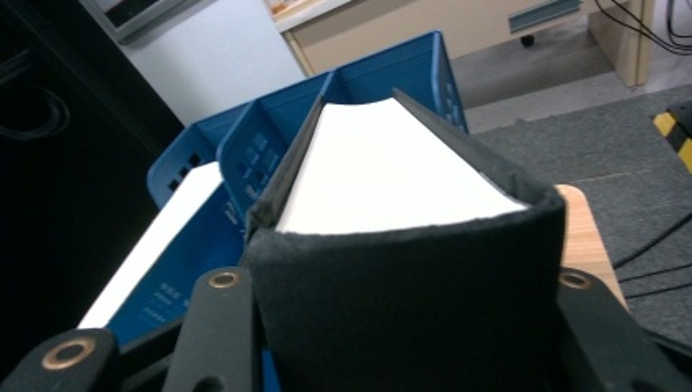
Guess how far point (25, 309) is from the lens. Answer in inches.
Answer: About 51.2 in.
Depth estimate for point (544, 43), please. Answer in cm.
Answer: About 174.6 cm.
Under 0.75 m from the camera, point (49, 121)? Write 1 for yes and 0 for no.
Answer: 0
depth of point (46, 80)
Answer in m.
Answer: About 1.354 m.
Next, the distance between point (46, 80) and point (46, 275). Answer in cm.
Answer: About 75.1 cm.
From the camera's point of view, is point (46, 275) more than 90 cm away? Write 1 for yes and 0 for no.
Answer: 1
